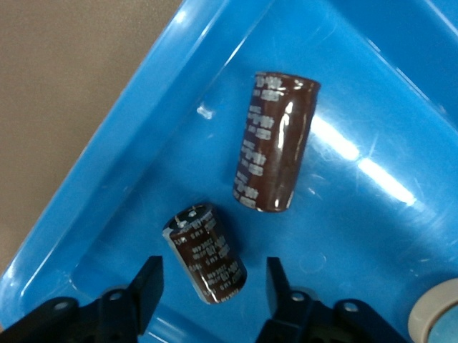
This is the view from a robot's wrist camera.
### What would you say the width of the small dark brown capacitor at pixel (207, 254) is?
around 24 millimeters

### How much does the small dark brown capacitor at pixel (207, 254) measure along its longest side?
around 51 millimeters

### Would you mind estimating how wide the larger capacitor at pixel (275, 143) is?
around 28 millimeters

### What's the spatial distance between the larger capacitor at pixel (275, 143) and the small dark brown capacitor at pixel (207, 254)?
around 62 millimeters

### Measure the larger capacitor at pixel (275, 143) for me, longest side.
around 63 millimeters

